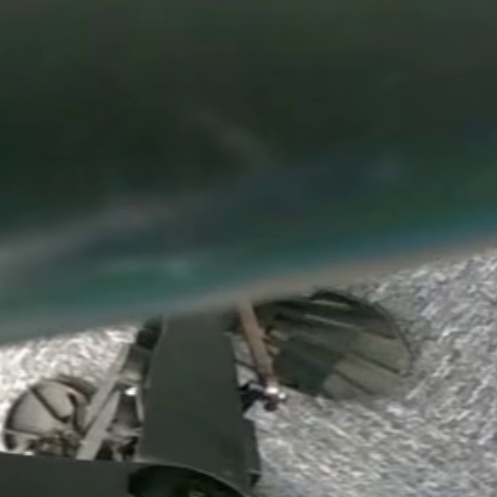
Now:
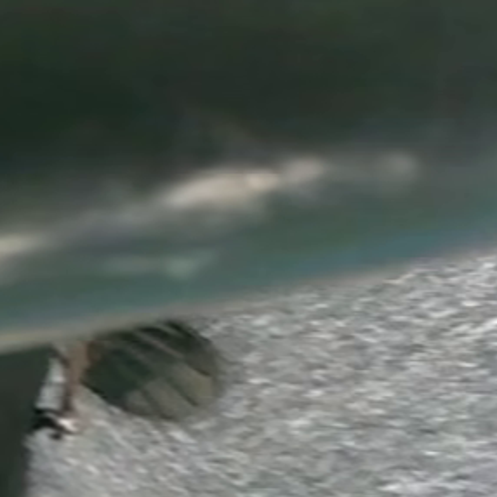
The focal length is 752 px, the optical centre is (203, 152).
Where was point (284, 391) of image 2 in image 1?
[480, 335]
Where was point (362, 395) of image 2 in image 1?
out of view
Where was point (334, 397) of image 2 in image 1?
out of view
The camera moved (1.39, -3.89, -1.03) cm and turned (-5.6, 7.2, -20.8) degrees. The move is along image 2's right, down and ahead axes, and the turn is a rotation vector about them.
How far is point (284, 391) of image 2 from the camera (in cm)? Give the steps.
Match in image 1: (480, 335)
Lens distortion: small
Corrected for the turn = (480, 335) rotated by (5.6, -7.2, 20.8) degrees = (309, 320)
Shift in y = 320 - 391 = -71 px
Pixels from centre = 320 - 152 = 168 px
Depth = (focal length * move down - pixels from centre * move ahead) / shift = (752 * (-3.89) - 168 * (-1.03)) / (-71) = (-2925.28 - (-173.04)) / (-71) = -2752.24 / (-71) = 38.8 cm
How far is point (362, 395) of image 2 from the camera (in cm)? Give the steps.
Match in image 1: out of view, so can't triangulate
Depth by eye ≈ 38.4 cm
